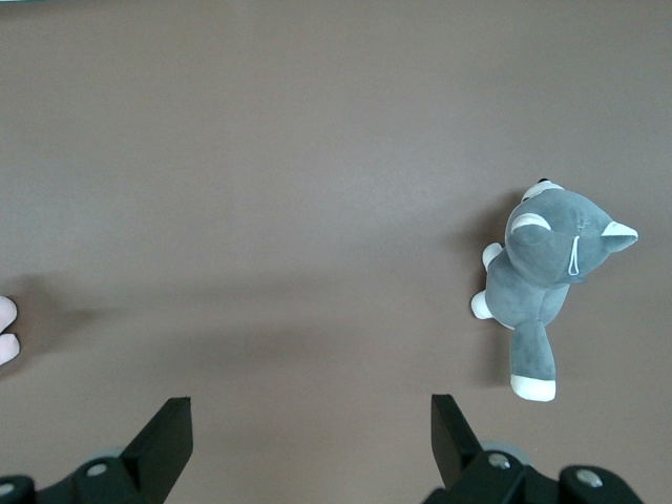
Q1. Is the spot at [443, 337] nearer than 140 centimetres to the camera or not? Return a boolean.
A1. True

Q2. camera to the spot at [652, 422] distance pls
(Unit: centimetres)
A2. 62.1 centimetres.

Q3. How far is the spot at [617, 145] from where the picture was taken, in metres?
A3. 0.593 metres.

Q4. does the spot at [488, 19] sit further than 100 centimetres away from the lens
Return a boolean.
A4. False

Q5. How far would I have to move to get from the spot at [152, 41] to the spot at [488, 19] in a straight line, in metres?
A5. 0.484 metres.

